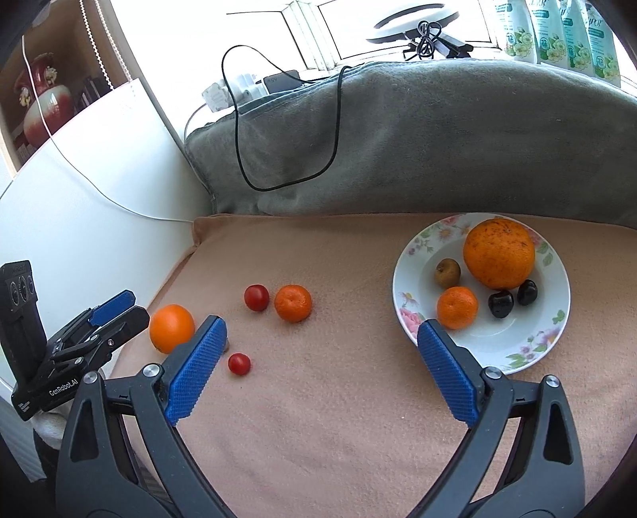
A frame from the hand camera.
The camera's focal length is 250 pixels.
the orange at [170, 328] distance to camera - 27.2 centimeters
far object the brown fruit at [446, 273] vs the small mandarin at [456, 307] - The brown fruit
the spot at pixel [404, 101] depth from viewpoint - 19.0 centimeters
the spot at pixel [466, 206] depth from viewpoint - 24.3 centimeters
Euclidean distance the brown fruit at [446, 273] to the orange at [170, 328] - 33.3 centimeters
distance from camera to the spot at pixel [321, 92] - 23.2 centimeters
